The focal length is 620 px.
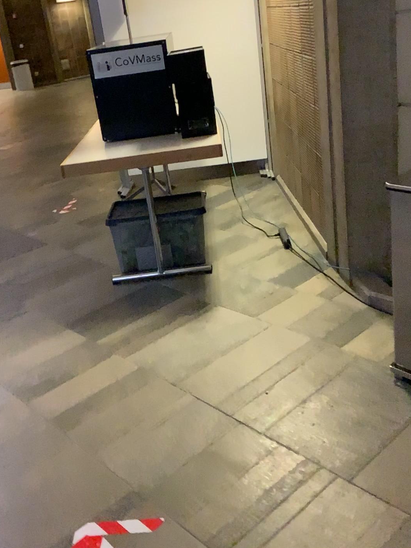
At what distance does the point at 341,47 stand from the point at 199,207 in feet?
4.12

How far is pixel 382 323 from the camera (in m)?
2.74

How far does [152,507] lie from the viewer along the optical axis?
1924mm

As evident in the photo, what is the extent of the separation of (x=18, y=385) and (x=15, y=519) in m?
0.79

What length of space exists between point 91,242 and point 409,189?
2581 mm

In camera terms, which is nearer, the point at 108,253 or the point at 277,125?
the point at 108,253

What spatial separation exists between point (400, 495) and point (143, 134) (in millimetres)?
2355

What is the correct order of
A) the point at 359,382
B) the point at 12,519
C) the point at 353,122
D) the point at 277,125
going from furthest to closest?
the point at 277,125 → the point at 353,122 → the point at 359,382 → the point at 12,519

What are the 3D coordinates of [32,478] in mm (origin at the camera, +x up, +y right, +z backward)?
(-684, -579, -2105)

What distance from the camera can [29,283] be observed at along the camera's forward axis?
367 centimetres

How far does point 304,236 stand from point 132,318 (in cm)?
129

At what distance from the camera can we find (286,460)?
2044mm

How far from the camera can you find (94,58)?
341 centimetres

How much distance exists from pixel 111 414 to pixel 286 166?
8.67 ft

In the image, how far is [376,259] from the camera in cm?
298

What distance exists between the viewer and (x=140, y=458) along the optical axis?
7.01ft

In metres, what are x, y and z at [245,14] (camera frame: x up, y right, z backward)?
(2.04, 0.32, -4.77)

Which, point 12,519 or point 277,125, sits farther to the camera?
point 277,125

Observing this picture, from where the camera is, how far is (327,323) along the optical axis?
2807 millimetres

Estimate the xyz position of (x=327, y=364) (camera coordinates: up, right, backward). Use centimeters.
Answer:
(-36, 48, -251)

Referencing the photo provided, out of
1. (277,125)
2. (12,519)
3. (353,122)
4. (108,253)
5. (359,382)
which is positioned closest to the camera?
(12,519)

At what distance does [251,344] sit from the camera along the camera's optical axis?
107 inches
